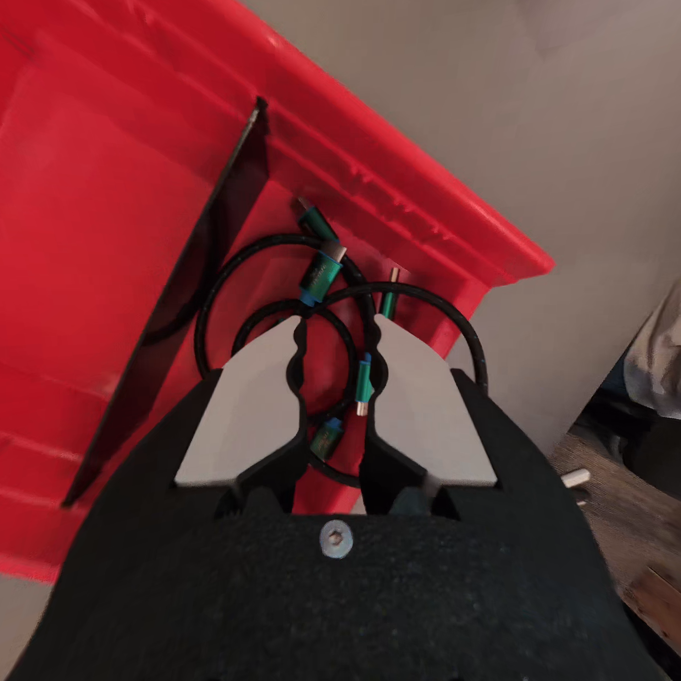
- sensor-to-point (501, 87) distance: 7.8 in
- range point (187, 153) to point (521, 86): 9.0 in
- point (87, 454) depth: 5.0 in
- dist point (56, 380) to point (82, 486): 3.6 in
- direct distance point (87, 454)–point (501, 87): 12.8 in
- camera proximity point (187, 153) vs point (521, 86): Point (187, 153)
